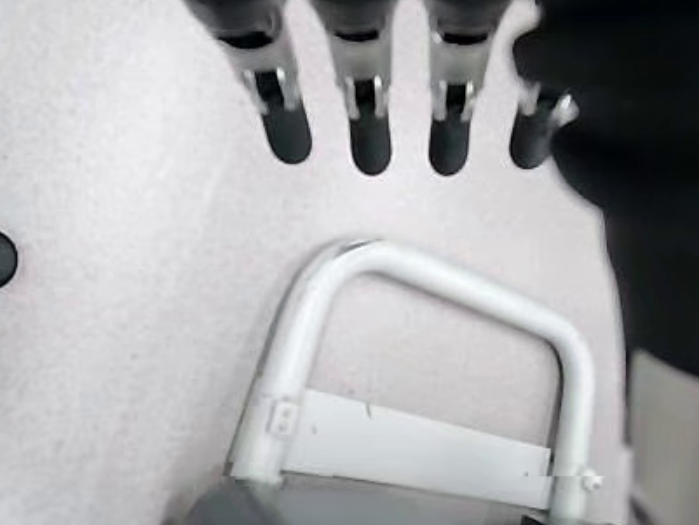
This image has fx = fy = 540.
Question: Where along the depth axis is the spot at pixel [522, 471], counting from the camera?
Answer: approx. 26.2 in

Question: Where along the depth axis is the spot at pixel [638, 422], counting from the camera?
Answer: approx. 2.7 in

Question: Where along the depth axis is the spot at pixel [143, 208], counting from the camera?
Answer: approx. 21.3 in

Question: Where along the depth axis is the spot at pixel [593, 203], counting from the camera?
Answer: approx. 2.5 in

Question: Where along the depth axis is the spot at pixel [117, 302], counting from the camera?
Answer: approx. 20.6 in

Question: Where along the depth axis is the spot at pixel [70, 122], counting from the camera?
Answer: approx. 20.8 in

